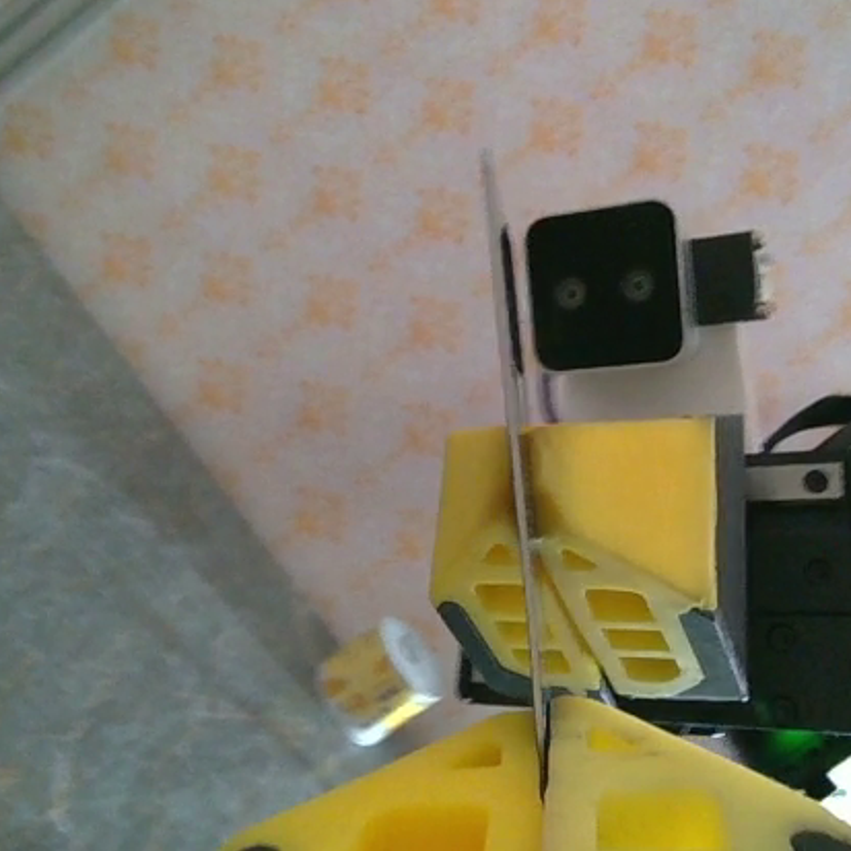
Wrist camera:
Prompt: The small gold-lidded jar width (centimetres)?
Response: Around 8.5 cm across.

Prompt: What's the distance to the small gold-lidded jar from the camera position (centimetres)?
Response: 58.8 cm.

